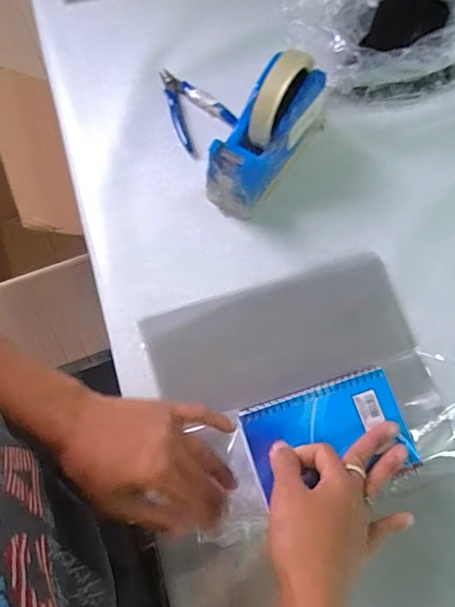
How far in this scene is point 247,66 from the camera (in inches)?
22.33

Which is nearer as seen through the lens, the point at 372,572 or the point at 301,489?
the point at 301,489

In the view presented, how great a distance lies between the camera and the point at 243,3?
22.55 inches

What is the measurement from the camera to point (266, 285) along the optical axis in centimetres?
49.2

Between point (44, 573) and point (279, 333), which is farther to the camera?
point (279, 333)

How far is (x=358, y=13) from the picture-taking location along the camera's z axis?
51.4 cm

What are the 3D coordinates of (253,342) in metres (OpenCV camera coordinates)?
(0.026, 0.039, 0.474)

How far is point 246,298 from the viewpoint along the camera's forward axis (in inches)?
19.24

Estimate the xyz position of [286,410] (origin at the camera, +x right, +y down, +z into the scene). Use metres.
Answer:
(0.051, 0.091, 0.400)

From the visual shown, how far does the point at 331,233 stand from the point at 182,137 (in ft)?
0.68

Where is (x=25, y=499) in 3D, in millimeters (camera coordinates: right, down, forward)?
(-114, 111, 271)

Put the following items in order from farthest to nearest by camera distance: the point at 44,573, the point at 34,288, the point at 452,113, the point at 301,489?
the point at 34,288
the point at 452,113
the point at 301,489
the point at 44,573

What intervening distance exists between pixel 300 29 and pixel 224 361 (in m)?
0.37

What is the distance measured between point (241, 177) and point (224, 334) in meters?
0.16

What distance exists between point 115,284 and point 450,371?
1.173 feet

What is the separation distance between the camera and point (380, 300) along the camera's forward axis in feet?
1.54

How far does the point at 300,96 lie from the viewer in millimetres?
467

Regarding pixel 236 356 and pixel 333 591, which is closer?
pixel 333 591

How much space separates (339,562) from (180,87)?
51.5 cm

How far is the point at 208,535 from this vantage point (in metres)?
0.42

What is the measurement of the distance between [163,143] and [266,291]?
0.21m

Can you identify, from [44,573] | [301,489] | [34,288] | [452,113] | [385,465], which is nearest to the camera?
[44,573]

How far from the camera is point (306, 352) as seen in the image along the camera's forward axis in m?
0.46
